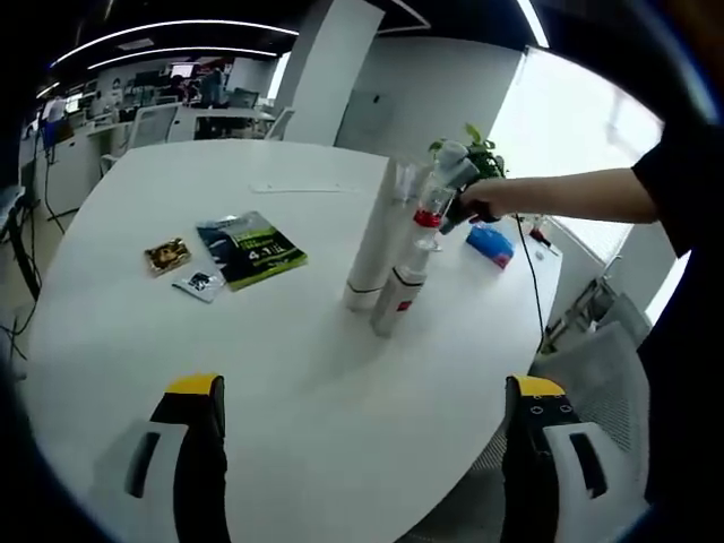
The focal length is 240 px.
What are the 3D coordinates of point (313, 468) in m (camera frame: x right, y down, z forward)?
(-0.040, 0.152, 0.133)

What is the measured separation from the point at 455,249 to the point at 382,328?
14.27 inches

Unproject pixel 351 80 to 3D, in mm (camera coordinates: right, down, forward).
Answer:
(-192, -2374, 2285)

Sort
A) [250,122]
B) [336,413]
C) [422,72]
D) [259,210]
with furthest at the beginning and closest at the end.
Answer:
[250,122]
[422,72]
[259,210]
[336,413]

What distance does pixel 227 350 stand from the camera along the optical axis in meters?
0.187

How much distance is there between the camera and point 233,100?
2437 millimetres

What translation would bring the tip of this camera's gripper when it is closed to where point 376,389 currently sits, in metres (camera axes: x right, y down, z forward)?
(0.012, 0.063, 0.086)

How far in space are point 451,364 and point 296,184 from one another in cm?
50.7

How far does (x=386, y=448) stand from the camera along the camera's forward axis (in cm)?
16.4

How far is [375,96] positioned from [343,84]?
800 millimetres

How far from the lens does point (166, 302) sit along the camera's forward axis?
191 millimetres

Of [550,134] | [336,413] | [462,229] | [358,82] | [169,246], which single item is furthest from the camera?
[358,82]

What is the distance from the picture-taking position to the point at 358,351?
24.0cm

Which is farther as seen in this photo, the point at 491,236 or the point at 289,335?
the point at 491,236

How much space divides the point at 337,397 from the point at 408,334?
0.407ft

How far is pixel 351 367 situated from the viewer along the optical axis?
0.223 metres

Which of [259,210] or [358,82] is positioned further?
[358,82]

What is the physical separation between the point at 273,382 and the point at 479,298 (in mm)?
369

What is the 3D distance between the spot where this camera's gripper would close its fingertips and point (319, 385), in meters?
0.098

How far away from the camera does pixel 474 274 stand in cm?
47.4

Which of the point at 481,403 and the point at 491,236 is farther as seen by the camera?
the point at 491,236

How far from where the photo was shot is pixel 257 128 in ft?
8.598

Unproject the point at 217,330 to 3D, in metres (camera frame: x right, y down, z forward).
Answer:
(-0.147, 0.059, 0.198)

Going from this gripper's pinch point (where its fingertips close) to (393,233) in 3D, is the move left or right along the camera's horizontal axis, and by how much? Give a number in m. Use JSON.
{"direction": "right", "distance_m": 0.028}

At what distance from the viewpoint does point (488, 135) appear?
2027mm

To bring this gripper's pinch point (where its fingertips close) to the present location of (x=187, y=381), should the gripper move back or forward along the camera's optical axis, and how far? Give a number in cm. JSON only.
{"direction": "back", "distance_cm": 4.7}

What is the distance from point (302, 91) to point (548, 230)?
2.798 meters
